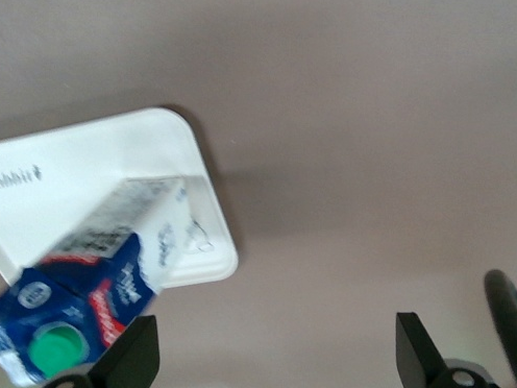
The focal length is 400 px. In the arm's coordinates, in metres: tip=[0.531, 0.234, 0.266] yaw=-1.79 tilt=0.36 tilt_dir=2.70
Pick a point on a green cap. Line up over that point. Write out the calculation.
Green cap: at (56, 350)
Spot straight below the gripper: (312, 112)
Gap right in the image: about -0.163 m
Gap up in the image: about -0.103 m
Image right, in the arm's axes = (cos(yaw), sin(yaw)) = (cos(-1.79), sin(-1.79)) = (-0.217, -0.976)
Image up, in the arm's axes = (-sin(yaw), cos(yaw)) = (0.976, -0.217)
Move = gap right * image right + gap up * image up = -0.163 * (-0.217, -0.976) + (-0.103) * (0.976, -0.217) = (-0.065, 0.181) m
New position = tip + move = (0.531, 0.234) + (-0.065, 0.181) = (0.466, 0.415) m
Length of the move = sqrt((-0.065)^2 + 0.181^2) = 0.192 m
Lined up to begin with (within 0.02 m)? 0.192 >= 0.02, so no
